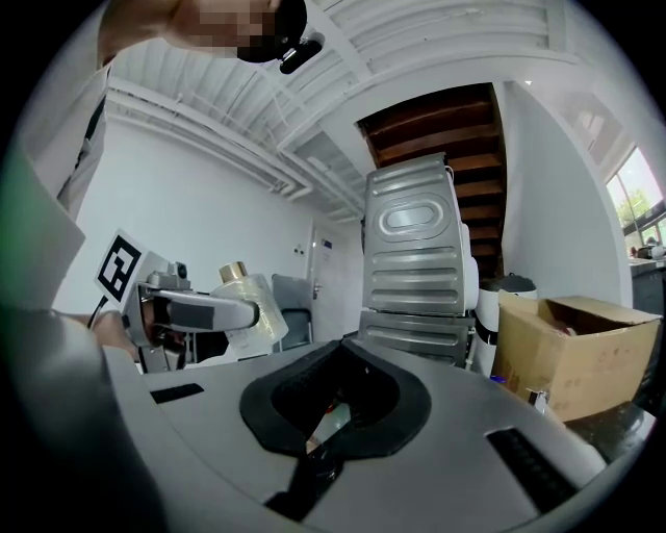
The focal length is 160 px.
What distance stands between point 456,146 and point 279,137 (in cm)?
181.4

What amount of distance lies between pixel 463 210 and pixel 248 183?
254.4 centimetres

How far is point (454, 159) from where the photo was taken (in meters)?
1.118

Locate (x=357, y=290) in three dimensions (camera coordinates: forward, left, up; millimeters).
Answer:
(3381, -424, -580)

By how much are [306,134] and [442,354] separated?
1.878 m

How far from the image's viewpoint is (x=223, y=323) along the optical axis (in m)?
0.105

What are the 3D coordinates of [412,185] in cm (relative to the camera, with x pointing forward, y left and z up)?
(71.6, -38.4, 40.6)

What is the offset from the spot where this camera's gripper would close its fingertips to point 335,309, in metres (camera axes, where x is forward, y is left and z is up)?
(2.678, 0.037, -0.770)

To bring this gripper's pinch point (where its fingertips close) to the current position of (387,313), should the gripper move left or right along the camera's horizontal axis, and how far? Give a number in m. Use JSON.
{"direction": "right", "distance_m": 0.235}

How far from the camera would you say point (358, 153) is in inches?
55.56

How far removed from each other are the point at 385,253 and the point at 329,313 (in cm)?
213.3

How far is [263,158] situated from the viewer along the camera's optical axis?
1.390 metres

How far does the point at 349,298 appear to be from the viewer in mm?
3123

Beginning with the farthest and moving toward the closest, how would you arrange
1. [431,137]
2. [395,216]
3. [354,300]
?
1. [354,300]
2. [431,137]
3. [395,216]

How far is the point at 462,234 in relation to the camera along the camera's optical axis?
0.592m

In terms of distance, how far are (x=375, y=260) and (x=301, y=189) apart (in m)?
1.685

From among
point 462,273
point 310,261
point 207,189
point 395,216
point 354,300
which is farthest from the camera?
point 354,300

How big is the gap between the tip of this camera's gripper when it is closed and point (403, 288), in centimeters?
63.7

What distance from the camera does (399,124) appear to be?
40.97 inches

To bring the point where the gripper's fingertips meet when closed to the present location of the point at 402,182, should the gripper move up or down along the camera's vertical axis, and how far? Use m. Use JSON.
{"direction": "up", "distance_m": 0.492}

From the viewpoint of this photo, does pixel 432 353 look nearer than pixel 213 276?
Yes

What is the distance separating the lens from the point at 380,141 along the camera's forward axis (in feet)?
4.116

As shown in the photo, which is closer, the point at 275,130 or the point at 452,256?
the point at 452,256

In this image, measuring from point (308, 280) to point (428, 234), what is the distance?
1.803 m

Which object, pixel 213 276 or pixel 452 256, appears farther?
pixel 213 276

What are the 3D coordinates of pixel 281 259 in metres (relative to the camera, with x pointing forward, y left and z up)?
(2.008, 0.749, 0.063)

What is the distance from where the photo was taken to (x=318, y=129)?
1.176 m
